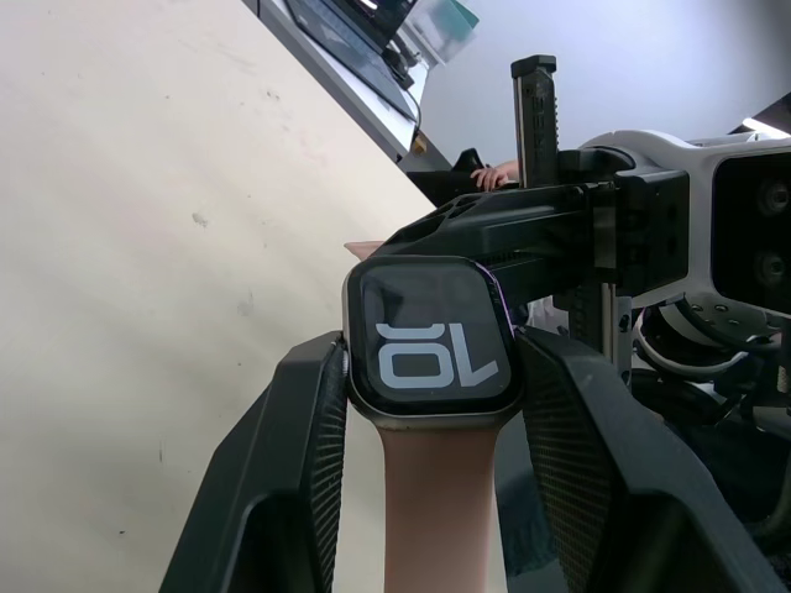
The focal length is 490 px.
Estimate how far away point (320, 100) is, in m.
0.54
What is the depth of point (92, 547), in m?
0.14
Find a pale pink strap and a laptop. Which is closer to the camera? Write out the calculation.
Pale pink strap: at (438, 472), depth ≈ 9.0 cm
Laptop: at (352, 30), depth ≈ 96.2 cm
Compare the depths: 9.0 < 96.2
Closer: pale pink strap
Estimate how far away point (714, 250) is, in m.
0.14
